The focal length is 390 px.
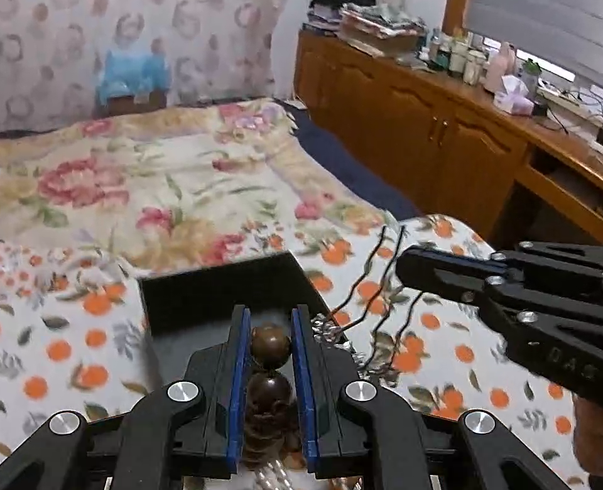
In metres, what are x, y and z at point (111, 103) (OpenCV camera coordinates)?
(-0.902, -0.672, 1.597)

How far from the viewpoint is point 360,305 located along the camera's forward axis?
36.6 cm

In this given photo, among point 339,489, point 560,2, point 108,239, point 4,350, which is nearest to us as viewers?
point 339,489

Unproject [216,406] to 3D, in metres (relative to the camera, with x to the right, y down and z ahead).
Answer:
(-0.018, 0.036, 0.079)

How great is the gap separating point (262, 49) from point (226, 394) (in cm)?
220.9

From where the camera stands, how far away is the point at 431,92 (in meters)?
1.431

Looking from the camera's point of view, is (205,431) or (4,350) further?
(4,350)

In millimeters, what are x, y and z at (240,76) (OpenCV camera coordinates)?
(-334, -943, 2003)

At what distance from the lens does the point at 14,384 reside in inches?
9.04

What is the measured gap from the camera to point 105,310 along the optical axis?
0.307 meters

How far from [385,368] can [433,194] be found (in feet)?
4.498

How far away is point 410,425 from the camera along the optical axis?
0.232 ft

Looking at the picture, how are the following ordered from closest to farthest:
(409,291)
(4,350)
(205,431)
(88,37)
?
(205,431) → (4,350) → (409,291) → (88,37)

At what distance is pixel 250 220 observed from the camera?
2.951 ft

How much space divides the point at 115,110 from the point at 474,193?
1617 millimetres

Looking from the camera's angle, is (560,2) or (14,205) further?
(560,2)

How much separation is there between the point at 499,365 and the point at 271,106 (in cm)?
133.3

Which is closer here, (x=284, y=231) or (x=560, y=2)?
(x=284, y=231)

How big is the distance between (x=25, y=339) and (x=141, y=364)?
0.361 ft

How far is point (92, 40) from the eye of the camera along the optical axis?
1.517 metres

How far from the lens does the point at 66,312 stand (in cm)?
29.3

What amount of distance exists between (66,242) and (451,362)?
0.777 meters

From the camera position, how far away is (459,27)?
5.431ft
